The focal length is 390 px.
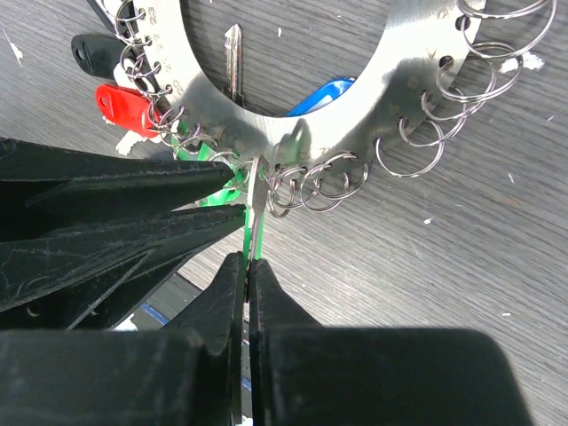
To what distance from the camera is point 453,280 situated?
0.535 ft

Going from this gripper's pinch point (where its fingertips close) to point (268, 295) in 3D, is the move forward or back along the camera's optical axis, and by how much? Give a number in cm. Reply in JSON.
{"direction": "back", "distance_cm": 4.9}

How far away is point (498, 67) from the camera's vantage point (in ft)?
0.399

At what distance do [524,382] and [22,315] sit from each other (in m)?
0.198

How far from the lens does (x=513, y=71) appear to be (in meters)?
0.121

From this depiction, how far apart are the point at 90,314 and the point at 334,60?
131 millimetres

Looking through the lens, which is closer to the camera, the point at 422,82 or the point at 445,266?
the point at 422,82

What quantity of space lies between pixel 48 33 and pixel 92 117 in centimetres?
5.2

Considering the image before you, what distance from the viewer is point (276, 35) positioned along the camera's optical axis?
0.151 m

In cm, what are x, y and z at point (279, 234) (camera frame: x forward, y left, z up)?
(19.9, 0.3, -1.1)

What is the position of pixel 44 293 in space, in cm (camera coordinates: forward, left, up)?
(10.0, 6.6, -2.2)

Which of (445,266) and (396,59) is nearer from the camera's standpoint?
(396,59)

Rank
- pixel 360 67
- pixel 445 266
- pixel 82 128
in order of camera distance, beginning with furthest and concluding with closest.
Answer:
pixel 82 128
pixel 445 266
pixel 360 67

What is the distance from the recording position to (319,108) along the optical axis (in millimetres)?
151

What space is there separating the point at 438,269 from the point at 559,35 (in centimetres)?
9.0

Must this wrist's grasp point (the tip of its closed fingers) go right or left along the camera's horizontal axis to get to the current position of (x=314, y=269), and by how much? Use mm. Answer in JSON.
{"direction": "right", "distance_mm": 29}

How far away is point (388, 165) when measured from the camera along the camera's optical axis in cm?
15.3

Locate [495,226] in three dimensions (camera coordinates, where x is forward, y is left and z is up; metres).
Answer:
(0.145, -0.077, -0.005)

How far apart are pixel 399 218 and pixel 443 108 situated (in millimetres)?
48

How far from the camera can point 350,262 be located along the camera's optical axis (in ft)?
0.607

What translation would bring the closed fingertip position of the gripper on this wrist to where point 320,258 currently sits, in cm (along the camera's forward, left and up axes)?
(4.4, -3.2, -0.3)

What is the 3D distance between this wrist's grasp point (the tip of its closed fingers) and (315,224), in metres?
0.048

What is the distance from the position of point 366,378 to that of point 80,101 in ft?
0.825

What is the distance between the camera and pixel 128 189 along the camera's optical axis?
0.430 feet

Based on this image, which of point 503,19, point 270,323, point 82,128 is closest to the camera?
point 270,323

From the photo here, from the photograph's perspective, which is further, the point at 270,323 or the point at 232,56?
the point at 232,56

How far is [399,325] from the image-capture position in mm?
188
